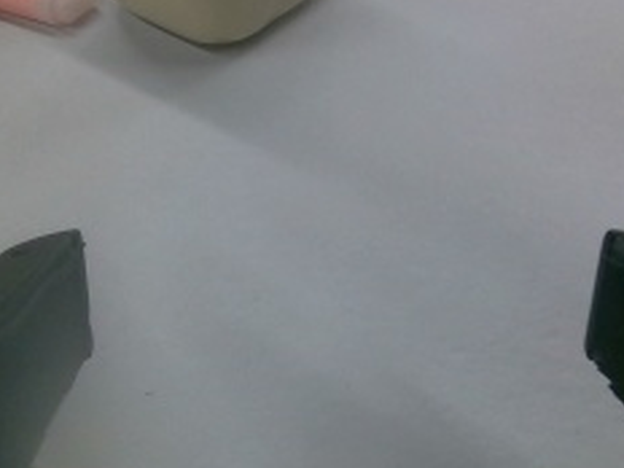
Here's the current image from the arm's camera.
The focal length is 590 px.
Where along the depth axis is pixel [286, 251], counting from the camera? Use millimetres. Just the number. 166
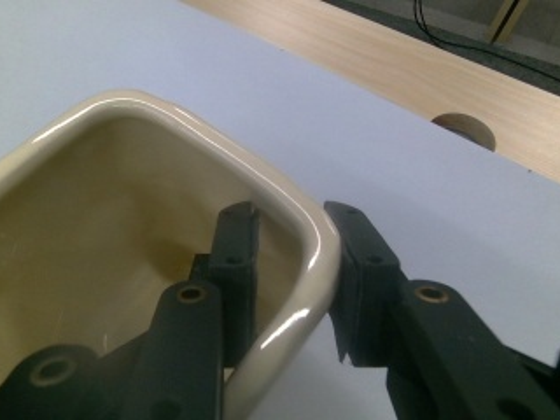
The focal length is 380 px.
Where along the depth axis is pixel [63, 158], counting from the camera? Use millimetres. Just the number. 113
